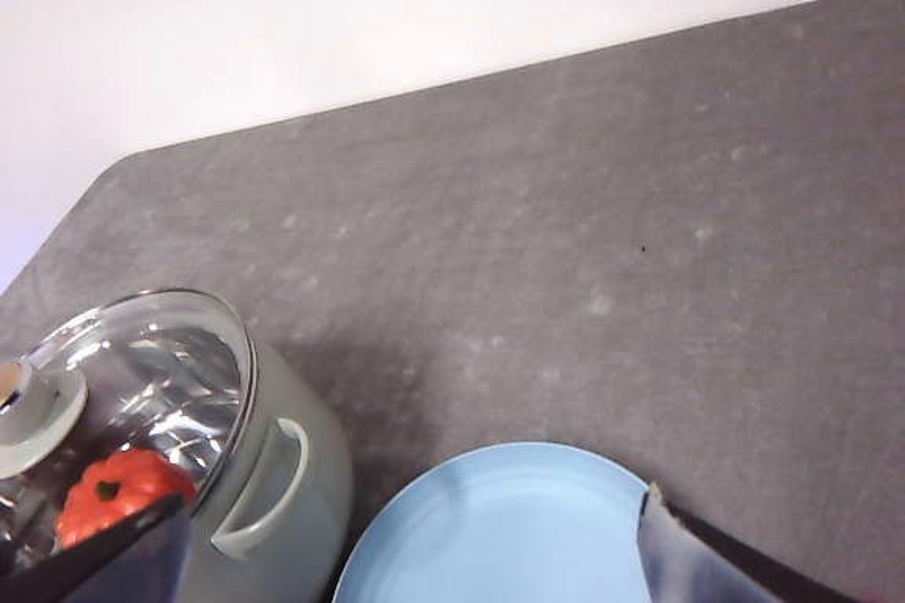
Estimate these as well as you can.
<question>Give the lateral move that would center the gripper on the plate located at <512, 599>. (Unit: mm)</question>
<answer>54 right</answer>
<question>how far forward along the tool axis is the plate located at <512, 599> relative to the finger tips
(Unit: mm) Number only.</question>
<answer>199</answer>
<question>In the end effector frame, what up/down move lines me up with the plate located at <512, 599> in mm?</question>
<answer>180 down</answer>
